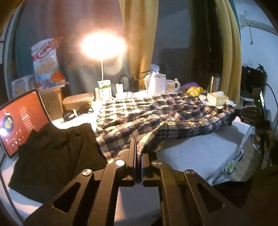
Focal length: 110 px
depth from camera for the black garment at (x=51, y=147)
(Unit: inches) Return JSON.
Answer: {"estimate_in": 8.3}
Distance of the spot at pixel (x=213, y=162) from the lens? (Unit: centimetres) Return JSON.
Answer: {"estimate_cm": 19.3}
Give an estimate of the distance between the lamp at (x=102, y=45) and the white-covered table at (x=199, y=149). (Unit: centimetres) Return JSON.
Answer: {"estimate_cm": 56.6}
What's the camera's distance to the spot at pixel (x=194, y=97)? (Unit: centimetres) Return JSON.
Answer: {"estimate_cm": 48.9}
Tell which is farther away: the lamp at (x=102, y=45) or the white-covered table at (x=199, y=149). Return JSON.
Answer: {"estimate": "lamp"}
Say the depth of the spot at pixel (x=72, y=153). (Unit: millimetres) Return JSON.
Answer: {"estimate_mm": 214}
